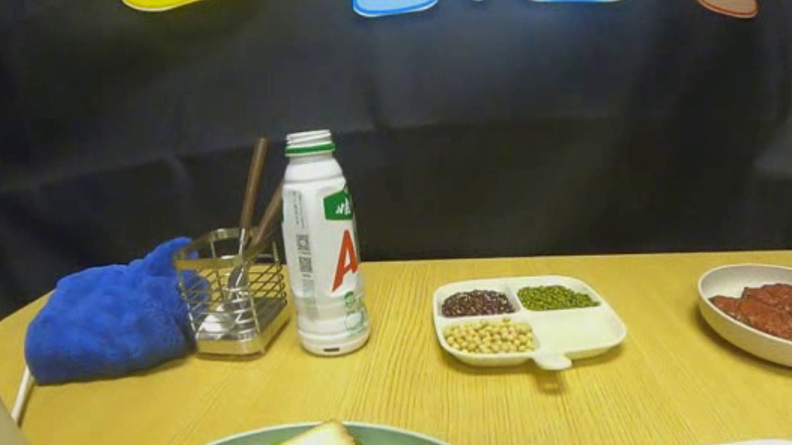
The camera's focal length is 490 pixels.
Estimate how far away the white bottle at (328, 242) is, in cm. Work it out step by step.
Real size: about 6.1 cm
Endpoints: (283, 249), (356, 239)
Size in pixels = sqrt((356 - 283)^2 + (249 - 239)^2) = 74 px
Distance from the camera = focal length * real size / size in pixels = 490 * 6.1 / 74 = 40.4 cm
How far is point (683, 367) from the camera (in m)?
0.344
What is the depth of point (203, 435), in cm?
31.9
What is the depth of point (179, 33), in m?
0.585
